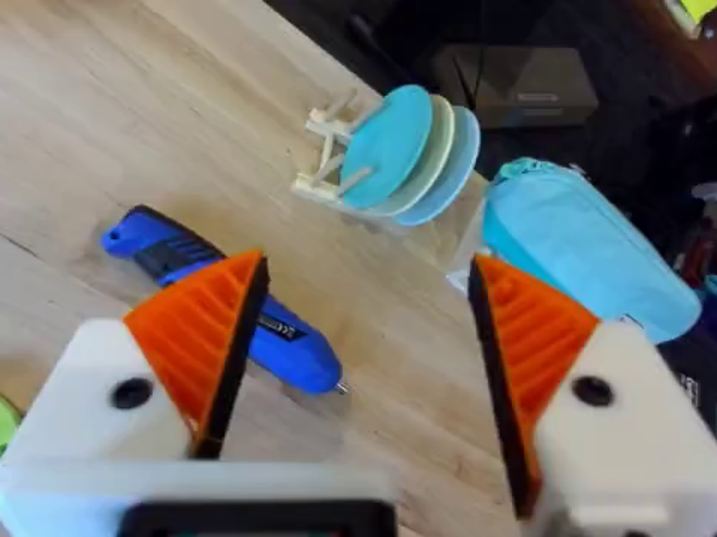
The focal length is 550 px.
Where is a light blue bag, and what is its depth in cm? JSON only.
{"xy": [559, 231], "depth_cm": 48.0}
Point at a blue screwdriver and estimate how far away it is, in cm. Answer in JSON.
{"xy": [150, 240], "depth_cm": 38.8}
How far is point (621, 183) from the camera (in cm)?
220.2
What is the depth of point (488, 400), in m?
0.536
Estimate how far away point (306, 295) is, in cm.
47.4
